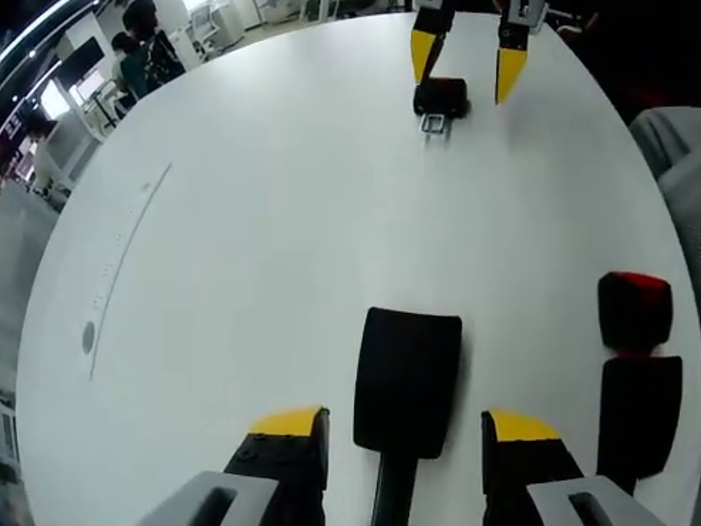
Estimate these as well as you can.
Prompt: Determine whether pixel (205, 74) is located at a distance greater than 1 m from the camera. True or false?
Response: false

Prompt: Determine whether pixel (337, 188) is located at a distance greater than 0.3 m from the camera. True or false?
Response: false

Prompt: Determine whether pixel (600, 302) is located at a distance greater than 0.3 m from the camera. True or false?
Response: false

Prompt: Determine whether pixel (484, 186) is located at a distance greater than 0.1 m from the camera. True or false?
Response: true

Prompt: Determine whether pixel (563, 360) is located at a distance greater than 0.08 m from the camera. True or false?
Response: true

